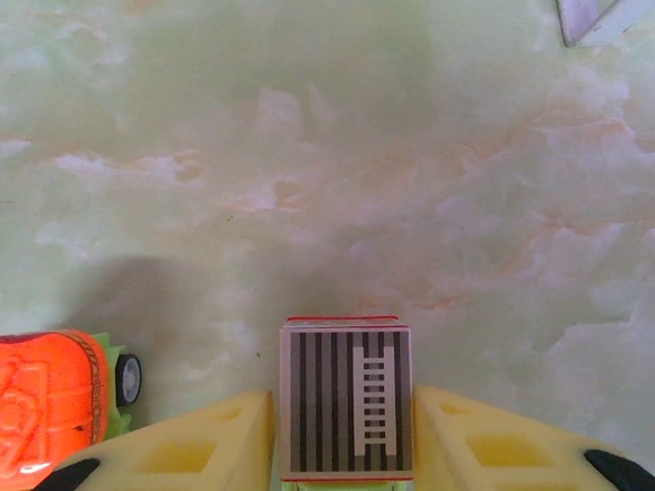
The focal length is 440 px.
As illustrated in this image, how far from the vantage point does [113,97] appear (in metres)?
0.129

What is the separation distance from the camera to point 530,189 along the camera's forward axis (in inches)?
5.16

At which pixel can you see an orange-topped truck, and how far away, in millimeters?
(37, 411), 84 millimeters

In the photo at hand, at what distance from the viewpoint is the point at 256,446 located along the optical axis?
7.6 centimetres

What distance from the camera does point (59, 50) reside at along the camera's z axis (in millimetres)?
131

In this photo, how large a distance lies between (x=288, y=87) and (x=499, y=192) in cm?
7.1

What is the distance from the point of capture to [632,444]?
122 millimetres

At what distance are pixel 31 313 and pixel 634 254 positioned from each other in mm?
174

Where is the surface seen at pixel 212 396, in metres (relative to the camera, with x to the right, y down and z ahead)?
(-0.031, 0.041, 0.119)

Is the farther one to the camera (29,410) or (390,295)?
(390,295)

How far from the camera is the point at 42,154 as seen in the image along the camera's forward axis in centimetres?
12.6

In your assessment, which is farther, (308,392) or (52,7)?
(52,7)

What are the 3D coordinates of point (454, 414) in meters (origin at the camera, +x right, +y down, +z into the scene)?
(0.022, 0.029, 0.074)

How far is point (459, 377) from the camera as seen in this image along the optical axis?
4.82 inches

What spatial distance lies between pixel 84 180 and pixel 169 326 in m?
0.049

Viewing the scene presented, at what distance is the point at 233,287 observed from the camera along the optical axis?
4.85 inches

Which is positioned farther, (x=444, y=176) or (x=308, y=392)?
(x=444, y=176)

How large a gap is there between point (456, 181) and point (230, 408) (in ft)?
0.295
